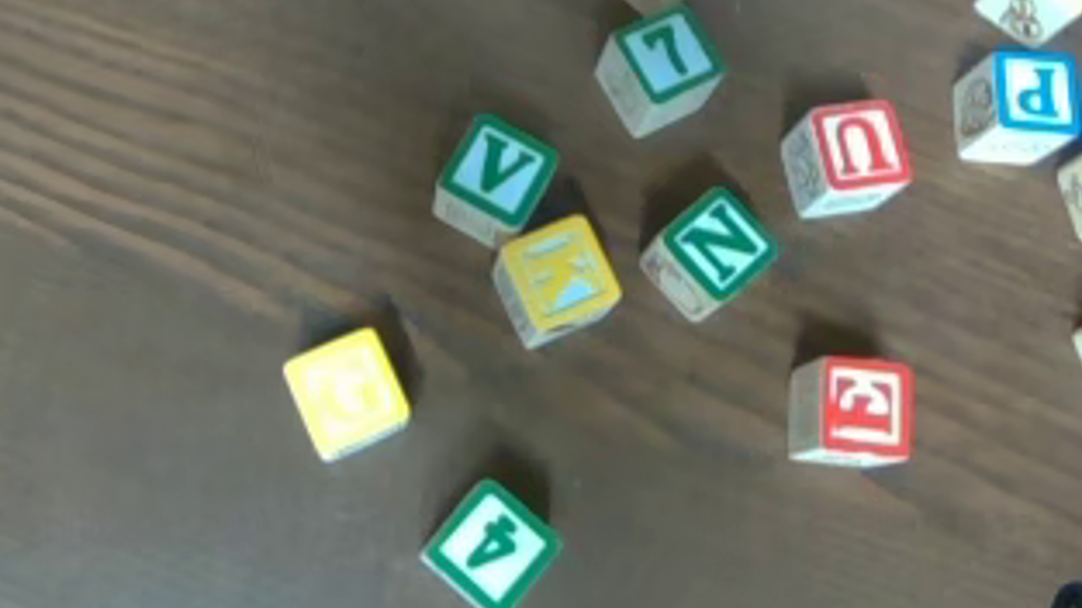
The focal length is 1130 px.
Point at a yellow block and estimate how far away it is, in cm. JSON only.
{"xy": [354, 409], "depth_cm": 33.7}
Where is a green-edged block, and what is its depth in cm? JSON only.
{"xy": [492, 547], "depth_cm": 33.0}
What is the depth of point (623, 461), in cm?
37.1
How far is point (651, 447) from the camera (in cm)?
37.2
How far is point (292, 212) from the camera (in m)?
0.38
